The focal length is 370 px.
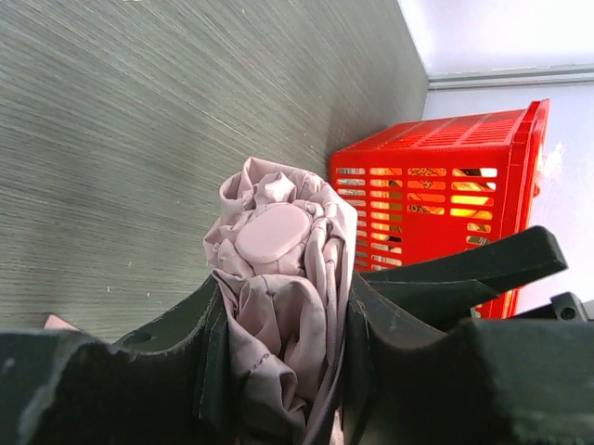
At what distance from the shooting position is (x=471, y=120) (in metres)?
0.523

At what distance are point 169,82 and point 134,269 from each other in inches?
5.67

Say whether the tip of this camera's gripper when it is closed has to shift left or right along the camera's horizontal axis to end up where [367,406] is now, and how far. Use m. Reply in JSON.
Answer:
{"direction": "right", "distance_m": 0.018}

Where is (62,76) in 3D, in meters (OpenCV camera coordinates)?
(-0.141, -0.089, 0.216)

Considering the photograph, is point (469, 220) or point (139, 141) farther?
point (469, 220)

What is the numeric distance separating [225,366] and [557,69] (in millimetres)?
916

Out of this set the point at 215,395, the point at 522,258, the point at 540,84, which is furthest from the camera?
the point at 540,84

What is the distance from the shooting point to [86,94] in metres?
0.228

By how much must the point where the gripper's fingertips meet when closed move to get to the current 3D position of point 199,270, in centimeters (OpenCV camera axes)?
(-8.6, 2.3, 17.8)

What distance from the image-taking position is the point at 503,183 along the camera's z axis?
352mm

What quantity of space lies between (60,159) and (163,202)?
80mm

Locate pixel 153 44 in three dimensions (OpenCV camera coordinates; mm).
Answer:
(-104, -131, 261)

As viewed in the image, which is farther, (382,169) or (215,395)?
(382,169)

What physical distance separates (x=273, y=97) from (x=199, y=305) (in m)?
0.325

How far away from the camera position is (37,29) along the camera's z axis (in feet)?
0.664

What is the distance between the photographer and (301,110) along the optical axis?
425mm

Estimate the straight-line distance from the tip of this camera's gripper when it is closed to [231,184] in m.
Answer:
0.044

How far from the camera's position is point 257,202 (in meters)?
0.122

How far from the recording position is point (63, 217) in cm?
22.7

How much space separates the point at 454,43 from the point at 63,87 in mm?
761

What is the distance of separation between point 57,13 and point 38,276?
0.156 metres

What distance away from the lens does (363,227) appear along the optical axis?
482 mm

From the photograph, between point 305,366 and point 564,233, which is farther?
point 564,233

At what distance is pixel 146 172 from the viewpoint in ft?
0.888

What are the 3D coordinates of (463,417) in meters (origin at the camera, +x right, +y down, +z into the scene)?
(0.019, 0.022, 0.041)

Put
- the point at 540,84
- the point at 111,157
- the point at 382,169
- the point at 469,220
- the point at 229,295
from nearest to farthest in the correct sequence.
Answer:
the point at 229,295, the point at 111,157, the point at 469,220, the point at 382,169, the point at 540,84

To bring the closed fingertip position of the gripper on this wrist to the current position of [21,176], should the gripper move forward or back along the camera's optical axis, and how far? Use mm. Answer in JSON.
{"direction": "forward", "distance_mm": 56}
